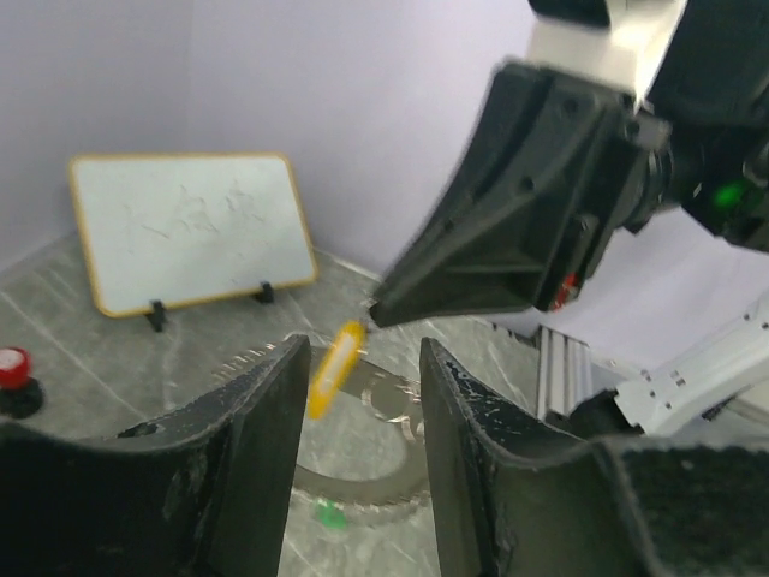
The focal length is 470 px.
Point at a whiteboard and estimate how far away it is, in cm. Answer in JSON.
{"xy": [180, 228], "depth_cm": 63.5}
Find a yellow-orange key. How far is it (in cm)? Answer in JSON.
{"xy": [340, 360], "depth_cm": 20.3}
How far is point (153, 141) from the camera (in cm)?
76.6
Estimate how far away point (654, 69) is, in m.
0.19
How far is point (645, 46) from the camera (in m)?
0.18
